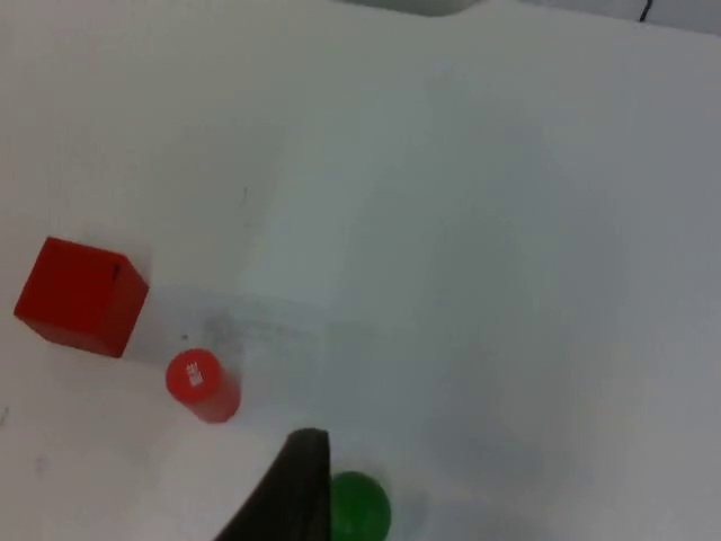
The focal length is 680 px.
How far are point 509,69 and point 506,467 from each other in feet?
0.952

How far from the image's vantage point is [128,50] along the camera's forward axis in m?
0.518

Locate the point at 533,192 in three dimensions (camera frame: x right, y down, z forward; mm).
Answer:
(119, -67, 471)

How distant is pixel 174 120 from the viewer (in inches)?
19.44

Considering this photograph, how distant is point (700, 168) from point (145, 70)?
1.316ft

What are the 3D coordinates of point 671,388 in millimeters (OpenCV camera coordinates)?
(188, 59, 417)

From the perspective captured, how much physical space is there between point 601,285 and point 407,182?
14.5 cm

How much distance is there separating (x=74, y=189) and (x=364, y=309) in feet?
0.706

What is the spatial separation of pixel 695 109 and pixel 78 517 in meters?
0.487

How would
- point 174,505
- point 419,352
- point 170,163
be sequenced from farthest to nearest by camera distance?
1. point 170,163
2. point 419,352
3. point 174,505

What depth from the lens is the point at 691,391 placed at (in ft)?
1.366

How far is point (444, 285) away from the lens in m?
0.444

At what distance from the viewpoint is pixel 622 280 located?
44.5 centimetres

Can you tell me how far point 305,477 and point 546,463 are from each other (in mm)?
335

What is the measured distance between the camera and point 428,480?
39.6 centimetres

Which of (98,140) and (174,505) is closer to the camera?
(174,505)

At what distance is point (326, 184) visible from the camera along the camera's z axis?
474mm

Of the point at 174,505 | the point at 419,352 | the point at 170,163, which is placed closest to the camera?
the point at 174,505

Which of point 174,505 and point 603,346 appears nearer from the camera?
point 174,505

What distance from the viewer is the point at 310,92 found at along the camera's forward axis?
0.503 m

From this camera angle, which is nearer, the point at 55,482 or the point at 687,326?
the point at 55,482

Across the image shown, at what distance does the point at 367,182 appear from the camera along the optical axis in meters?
0.475

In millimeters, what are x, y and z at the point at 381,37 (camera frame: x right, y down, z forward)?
(17, -191, 523)
